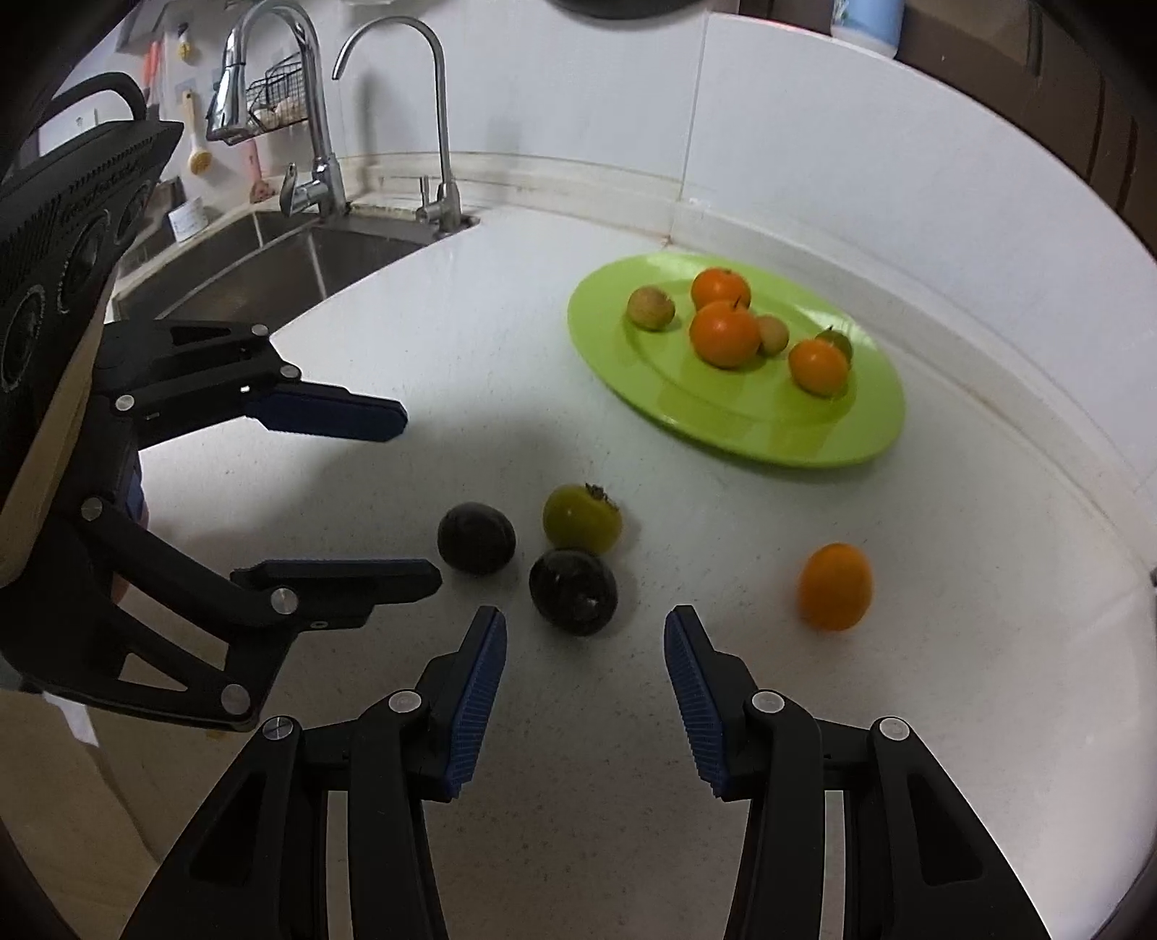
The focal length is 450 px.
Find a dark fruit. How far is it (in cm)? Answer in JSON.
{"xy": [572, 586], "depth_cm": 13.8}
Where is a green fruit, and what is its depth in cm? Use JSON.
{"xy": [580, 517], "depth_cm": 15.7}
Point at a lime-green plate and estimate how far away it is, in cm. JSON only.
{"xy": [753, 413], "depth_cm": 22.2}
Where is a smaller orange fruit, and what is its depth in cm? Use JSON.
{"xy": [833, 592], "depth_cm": 14.3}
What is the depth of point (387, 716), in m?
0.072
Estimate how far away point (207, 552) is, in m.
0.157
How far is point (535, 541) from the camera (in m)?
0.176
